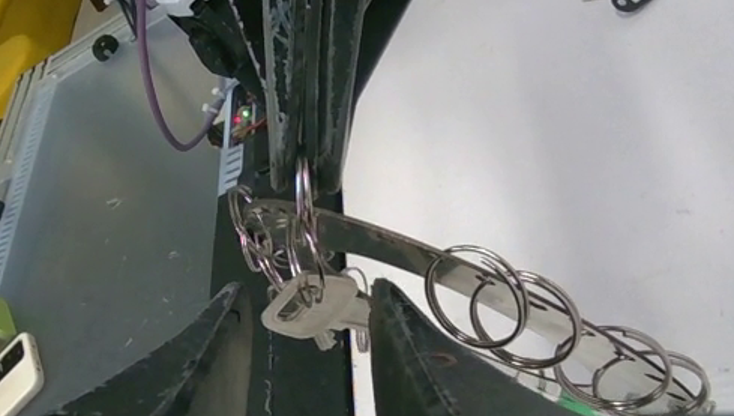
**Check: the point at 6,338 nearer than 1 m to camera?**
yes

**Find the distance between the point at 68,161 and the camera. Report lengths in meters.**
0.80 m

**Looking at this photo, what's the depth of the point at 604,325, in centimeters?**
38 cm

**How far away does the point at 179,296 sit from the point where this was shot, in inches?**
22 in

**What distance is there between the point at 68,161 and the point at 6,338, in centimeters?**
25 cm

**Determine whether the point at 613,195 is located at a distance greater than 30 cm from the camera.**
yes

